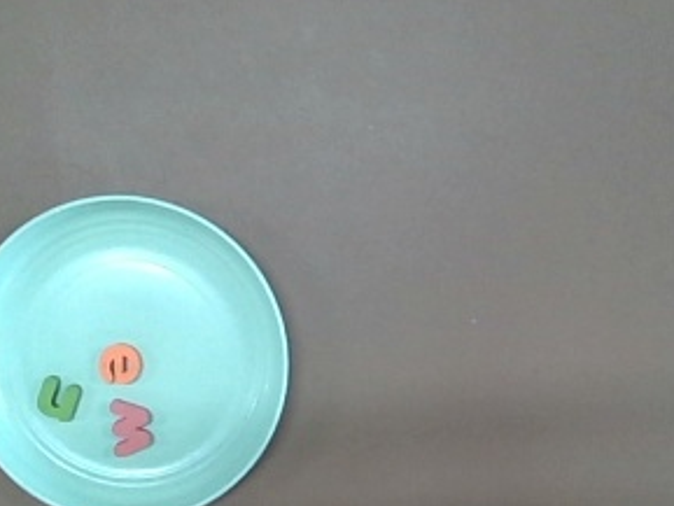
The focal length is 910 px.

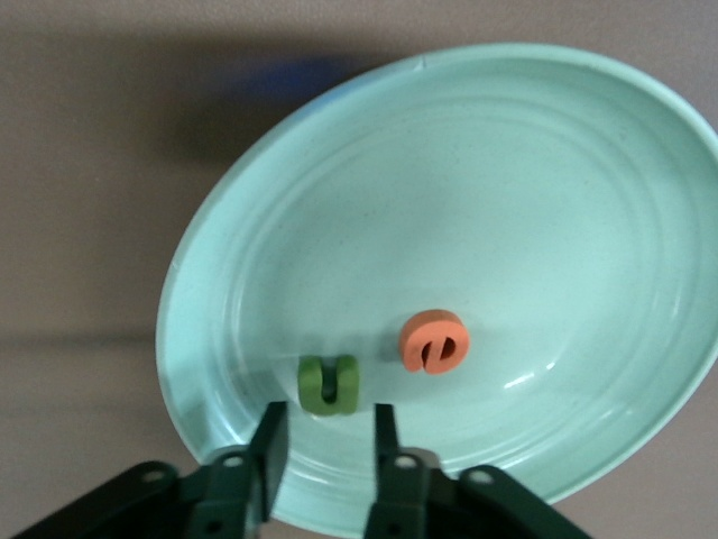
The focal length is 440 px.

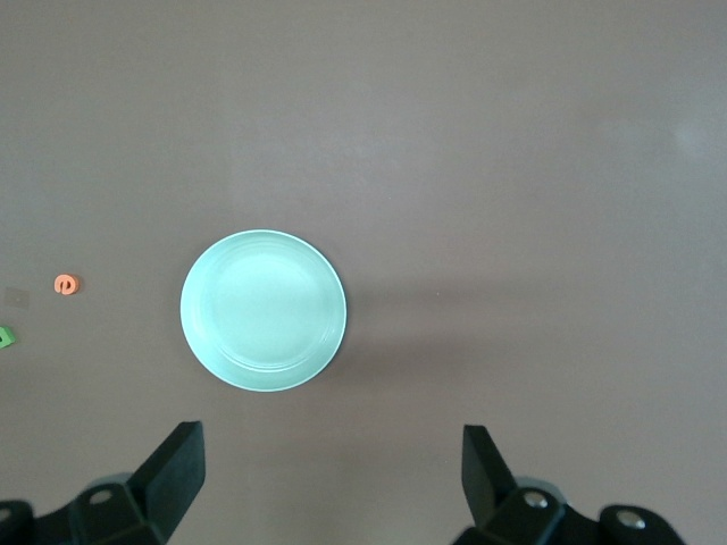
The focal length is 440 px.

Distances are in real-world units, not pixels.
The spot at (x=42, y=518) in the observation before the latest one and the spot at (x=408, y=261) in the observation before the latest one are 204mm apart.
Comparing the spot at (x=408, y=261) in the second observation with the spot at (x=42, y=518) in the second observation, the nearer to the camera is the spot at (x=408, y=261) in the second observation.
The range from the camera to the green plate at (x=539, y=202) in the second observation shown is 147mm.
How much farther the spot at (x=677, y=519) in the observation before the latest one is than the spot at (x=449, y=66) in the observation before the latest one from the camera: 151mm.
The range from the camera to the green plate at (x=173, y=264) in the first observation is 552mm.
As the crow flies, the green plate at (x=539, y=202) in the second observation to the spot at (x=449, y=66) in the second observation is 63mm.
